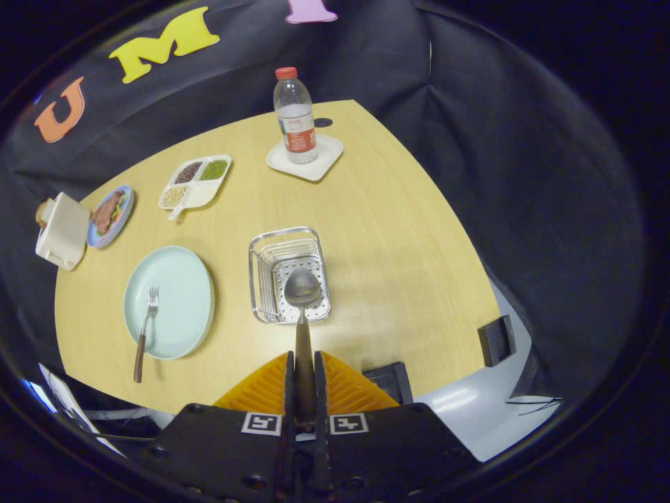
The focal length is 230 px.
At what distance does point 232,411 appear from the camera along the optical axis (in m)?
0.056

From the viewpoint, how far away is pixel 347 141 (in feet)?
1.502

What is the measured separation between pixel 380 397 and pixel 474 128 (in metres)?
0.855

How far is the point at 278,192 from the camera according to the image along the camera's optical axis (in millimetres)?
389

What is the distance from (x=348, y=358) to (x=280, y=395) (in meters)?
0.202

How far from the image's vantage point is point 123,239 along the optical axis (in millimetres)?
351

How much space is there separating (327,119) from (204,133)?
1.277 feet

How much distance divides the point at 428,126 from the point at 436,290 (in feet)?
2.704

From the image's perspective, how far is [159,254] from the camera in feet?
1.010

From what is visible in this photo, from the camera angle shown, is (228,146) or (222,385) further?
(228,146)

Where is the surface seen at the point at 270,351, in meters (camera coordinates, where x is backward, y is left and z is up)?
(-0.266, 0.084, -0.154)

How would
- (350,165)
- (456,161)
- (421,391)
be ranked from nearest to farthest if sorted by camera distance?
(421,391) < (350,165) < (456,161)

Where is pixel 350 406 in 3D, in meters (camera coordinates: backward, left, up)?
(-0.074, -0.009, -0.076)

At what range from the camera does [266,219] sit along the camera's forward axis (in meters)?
0.362

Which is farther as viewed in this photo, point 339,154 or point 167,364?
point 339,154

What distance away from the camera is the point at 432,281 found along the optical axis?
30.7 centimetres

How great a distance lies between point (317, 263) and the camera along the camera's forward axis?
0.315 m

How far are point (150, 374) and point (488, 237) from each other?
3.666 feet

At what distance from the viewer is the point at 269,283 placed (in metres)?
0.281

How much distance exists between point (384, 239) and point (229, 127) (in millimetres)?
602

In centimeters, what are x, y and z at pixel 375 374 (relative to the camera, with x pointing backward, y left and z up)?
(-23.5, -5.3, -17.1)

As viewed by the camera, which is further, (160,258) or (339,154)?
(339,154)

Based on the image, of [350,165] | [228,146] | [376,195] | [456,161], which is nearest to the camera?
[376,195]
